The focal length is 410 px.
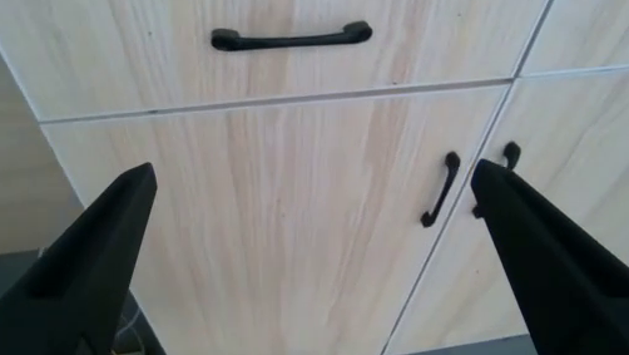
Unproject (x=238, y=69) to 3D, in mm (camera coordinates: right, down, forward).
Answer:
(-68, -95, 361)

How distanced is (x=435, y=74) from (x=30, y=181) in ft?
3.244

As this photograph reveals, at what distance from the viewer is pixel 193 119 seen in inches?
15.43

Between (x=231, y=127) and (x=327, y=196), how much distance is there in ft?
0.579

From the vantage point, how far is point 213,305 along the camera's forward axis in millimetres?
652

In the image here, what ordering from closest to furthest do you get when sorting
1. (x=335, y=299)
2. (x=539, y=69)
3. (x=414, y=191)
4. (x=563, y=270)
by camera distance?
(x=563, y=270) → (x=539, y=69) → (x=414, y=191) → (x=335, y=299)

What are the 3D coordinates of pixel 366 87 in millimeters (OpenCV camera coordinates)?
(50, -89, 412)

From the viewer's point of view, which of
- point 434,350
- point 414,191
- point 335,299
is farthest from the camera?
point 434,350

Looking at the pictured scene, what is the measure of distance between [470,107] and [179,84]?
0.316 m

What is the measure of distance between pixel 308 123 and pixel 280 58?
88 millimetres

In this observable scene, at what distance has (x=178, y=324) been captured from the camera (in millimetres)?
675

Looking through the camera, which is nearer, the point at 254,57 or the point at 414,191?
the point at 254,57

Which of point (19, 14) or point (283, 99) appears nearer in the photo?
point (19, 14)

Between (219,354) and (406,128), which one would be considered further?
(219,354)

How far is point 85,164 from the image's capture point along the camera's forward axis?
0.406 meters

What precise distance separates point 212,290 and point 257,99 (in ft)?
1.167

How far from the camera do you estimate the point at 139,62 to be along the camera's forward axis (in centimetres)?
33.2

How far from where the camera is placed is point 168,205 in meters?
0.477

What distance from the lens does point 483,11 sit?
1.242ft

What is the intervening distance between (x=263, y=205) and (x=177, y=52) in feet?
0.769

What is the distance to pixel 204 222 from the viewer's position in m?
0.512

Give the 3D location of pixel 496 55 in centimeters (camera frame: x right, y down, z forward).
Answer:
(18.1, -12.1, 42.3)

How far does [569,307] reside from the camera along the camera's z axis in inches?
3.26
